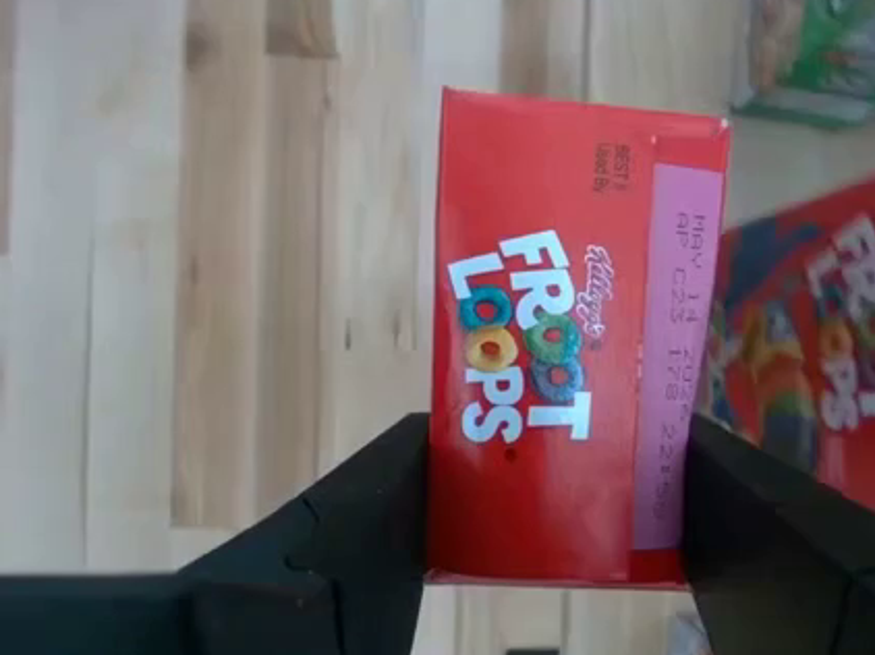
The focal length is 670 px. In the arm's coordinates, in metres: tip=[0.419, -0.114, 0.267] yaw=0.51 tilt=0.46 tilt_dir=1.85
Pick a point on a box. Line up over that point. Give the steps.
Box: at (581, 183)
Spot straight below the gripper: (545, 445)
Gap right in the picture ~ 0.001 m
Gap up in the picture ~ 0.036 m
Picture right, in the arm's axes = (cos(yaw), sin(yaw)) = (cos(0.51), sin(0.51)) = (0.873, 0.488)
Picture up, in the arm's axes = (-sin(yaw), cos(yaw)) = (-0.488, 0.873)
Move = gap right * picture right + gap up * picture up = 0.001 * (0.873, 0.488) + 0.036 * (-0.488, 0.873) = (-0.017, 0.032) m
New position = tip + move = (0.419, -0.114) + (-0.017, 0.032) = (0.402, -0.082) m
Distance to move = sqrt((-0.017)**2 + 0.032**2) = 0.036 m
Lined up before the move (within 0.02 m)? 0.036 >= 0.02, so no
